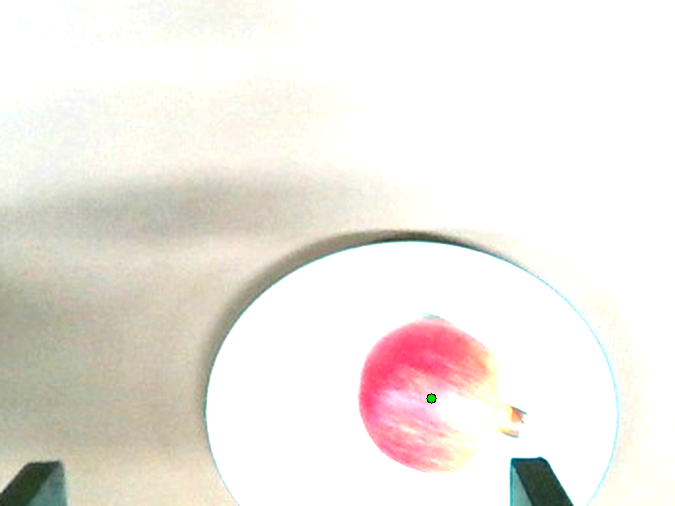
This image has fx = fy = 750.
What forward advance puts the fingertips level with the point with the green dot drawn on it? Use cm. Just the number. 19.1
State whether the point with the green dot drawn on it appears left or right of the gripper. right
